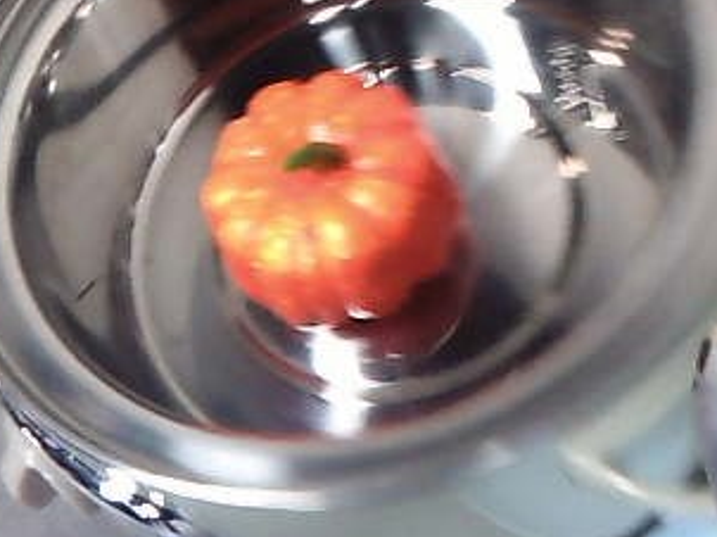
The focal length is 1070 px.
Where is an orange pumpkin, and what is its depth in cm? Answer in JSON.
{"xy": [331, 193], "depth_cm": 30.8}
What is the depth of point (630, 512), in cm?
28.8
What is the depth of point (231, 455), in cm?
24.4
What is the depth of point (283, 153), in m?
0.317
